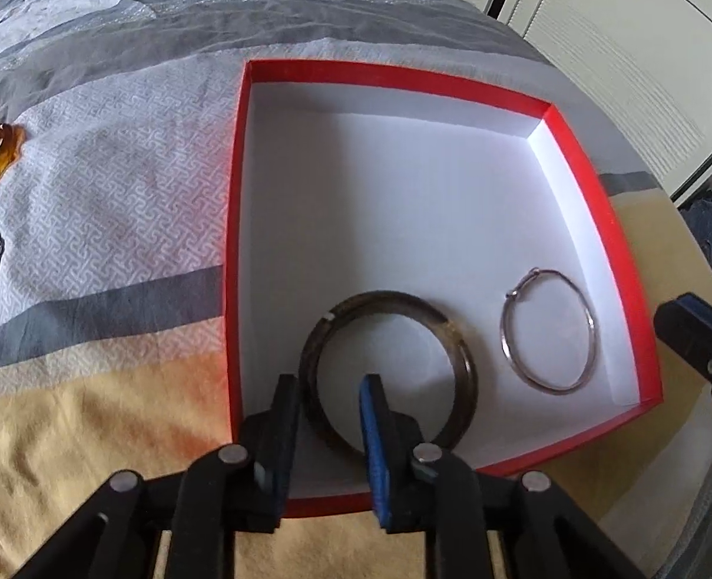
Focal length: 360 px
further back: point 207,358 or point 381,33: point 381,33
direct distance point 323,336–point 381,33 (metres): 0.29
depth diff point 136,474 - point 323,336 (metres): -0.08
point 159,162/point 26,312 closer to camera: point 26,312
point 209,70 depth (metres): 0.20
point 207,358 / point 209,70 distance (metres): 0.20
